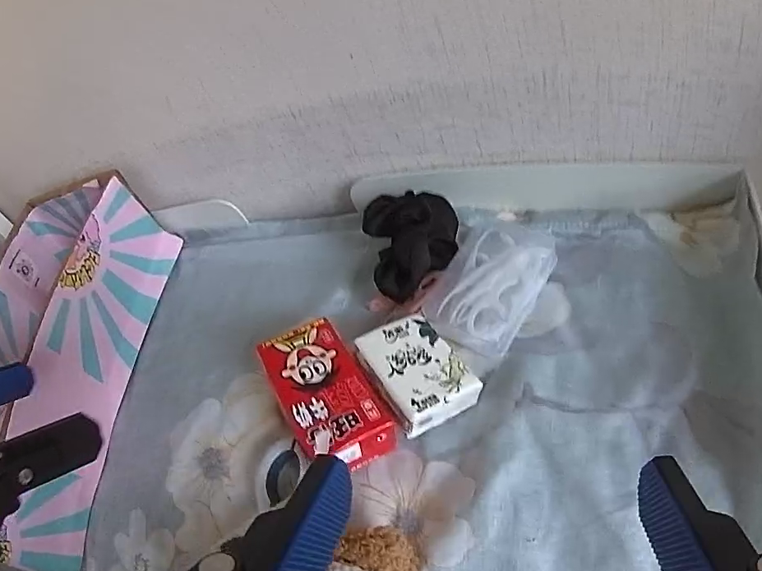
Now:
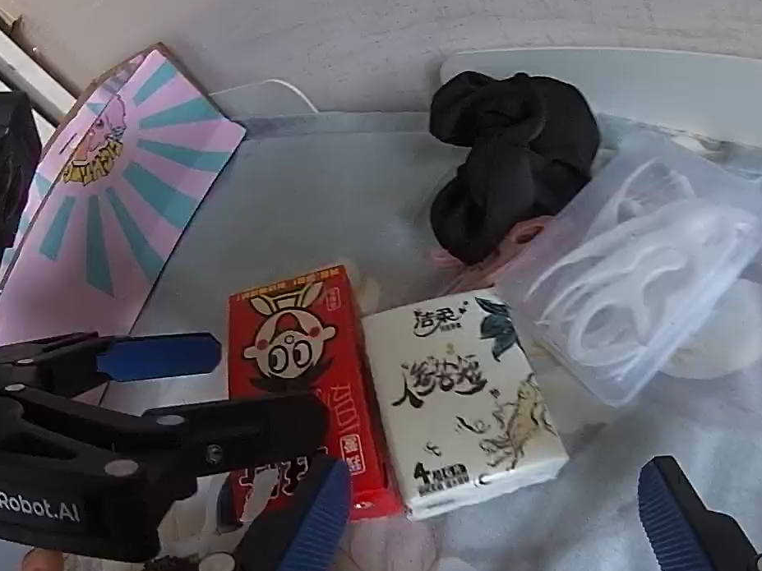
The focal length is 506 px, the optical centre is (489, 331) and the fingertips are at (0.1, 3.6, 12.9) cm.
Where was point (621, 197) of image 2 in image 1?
[475, 253]
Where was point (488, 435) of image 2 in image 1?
[441, 379]
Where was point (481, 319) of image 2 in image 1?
[418, 328]
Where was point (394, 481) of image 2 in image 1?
[400, 413]
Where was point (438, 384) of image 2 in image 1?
[408, 362]
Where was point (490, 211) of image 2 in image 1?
[413, 271]
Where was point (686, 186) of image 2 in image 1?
[510, 240]
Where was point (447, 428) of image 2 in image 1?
[420, 381]
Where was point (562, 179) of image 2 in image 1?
[441, 249]
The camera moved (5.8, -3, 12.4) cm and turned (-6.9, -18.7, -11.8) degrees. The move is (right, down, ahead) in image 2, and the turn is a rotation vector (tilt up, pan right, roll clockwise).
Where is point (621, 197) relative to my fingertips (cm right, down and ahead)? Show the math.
In image 1: (475, 253)
Lens distortion: too large to triangulate
Depth ≈ 15.9 cm
Right of the camera ≈ 4.4 cm
Down from the camera ≈ -4.4 cm
From the fingertips = (right, down, depth) - fingertips = (4.4, -4.4, 15.9) - (0.1, 3.6, 12.9) = (4.3, -8.0, 3.0) cm
Between the fingers? no
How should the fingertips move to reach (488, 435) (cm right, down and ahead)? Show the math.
In image 1: (441, 379)
Lens distortion: small
Corrected for the turn = (441, 379) rotated by (6.9, 18.7, 11.8) degrees = (605, 324)
Parallax in x = 605 - 488 = 117 px
Pixels from centre = 605 - 489 = 116 px
Depth = (focal length * move right - pixels from centre * move ahead) / parallax = (506 * 5.8 - 116 * 12.4) / 117 = (2934.8 - 1438.4) / 117 = 1496.4 / 117 = 12.8 cm
Right of the camera = (x - centre x) * depth / focal length = (488 - 489) * 12.8 / 506 = 0.0 cm
Down from the camera = (y - centre y) * depth / focal length = (435 - 331) * 12.8 / 506 = 2.6 cm
From the fingertips = (right, down, depth) - fingertips = (0.0, 2.6, 12.8) - (0.1, 3.6, 12.9) = (-0.1, -1.0, -0.1) cm
Between the fingers? maybe
